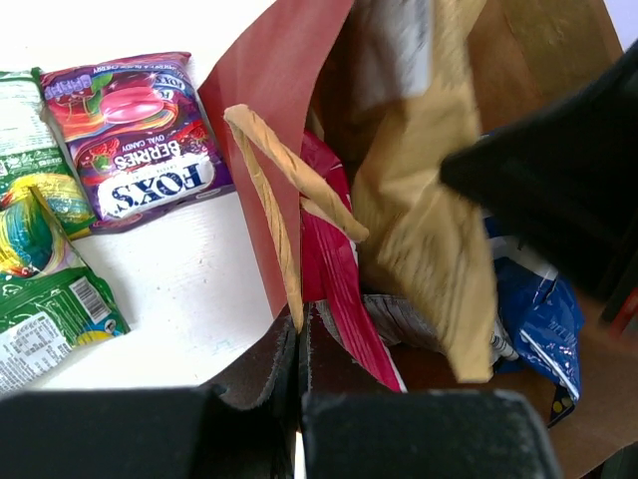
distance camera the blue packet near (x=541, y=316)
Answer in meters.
The blue packet near (x=541, y=316) sits about 0.203 meters away.

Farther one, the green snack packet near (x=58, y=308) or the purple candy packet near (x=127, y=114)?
The purple candy packet, by depth.

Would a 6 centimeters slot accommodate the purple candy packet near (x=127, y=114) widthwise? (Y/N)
N

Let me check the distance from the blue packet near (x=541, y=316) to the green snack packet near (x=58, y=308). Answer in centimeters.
I get 32.3 centimeters.

